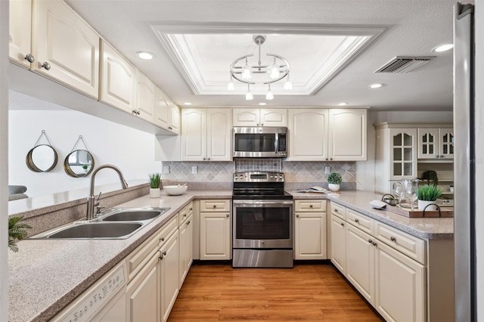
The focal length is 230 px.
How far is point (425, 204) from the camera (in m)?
1.725
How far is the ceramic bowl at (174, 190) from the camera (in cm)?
285.5
